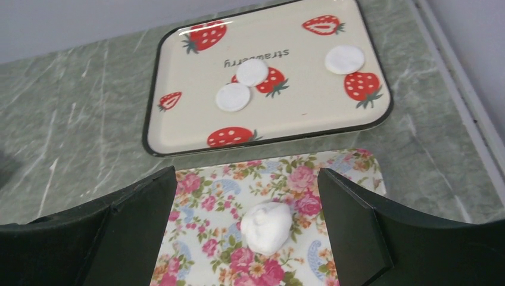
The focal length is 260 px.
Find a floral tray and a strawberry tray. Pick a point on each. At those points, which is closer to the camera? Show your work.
Floral tray: pixel (205, 258), depth ≈ 30.5 cm
Strawberry tray: pixel (309, 101), depth ≈ 36.8 cm
Depths: 30.5 < 36.8
Closer: floral tray
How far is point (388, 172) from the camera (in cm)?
30.7
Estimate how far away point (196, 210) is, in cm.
33.4
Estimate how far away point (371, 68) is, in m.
0.365
